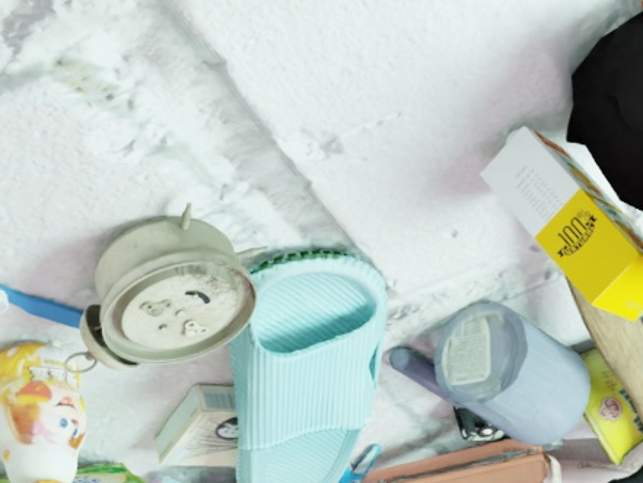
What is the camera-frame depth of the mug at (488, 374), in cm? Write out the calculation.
Edges: (402, 346), (558, 445)
Physical size across the line of sight ~ 14.0 cm
Size in pixels = sqrt((558 - 402)**2 + (445 - 346)**2) = 185 px
Focal length ~ 1340 px
Depth = focal length * physical size / size in pixels = 1340 * 14.0 / 185 = 101.4 cm
